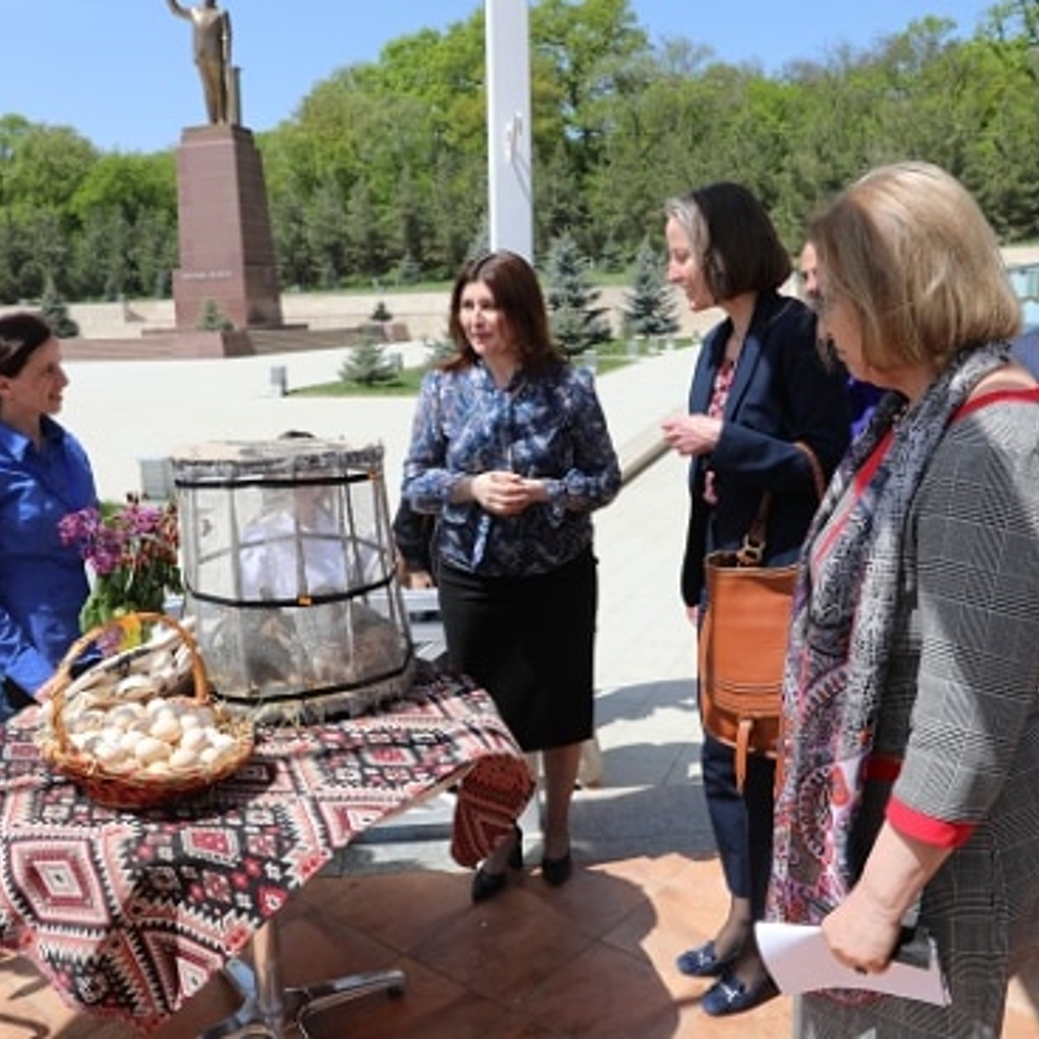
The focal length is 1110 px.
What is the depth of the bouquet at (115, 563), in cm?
210.0
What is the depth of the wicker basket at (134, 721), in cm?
168.3
